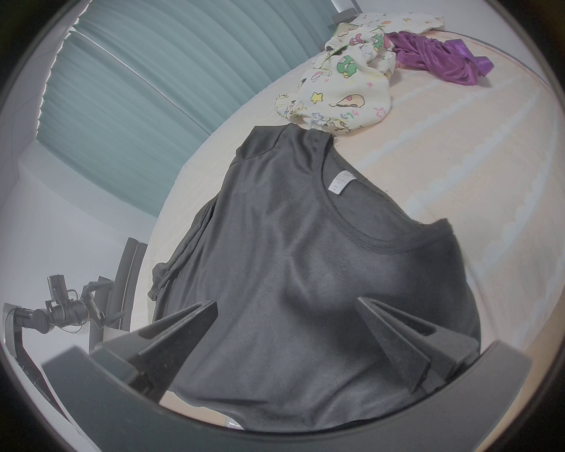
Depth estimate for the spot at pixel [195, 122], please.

119.9 centimetres.

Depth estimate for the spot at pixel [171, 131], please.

118.6 centimetres.

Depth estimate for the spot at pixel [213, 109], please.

115.1 centimetres.

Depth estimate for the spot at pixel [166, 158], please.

139.2 centimetres.

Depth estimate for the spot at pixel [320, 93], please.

19.0 centimetres.

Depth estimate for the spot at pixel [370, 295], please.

9.9 centimetres.

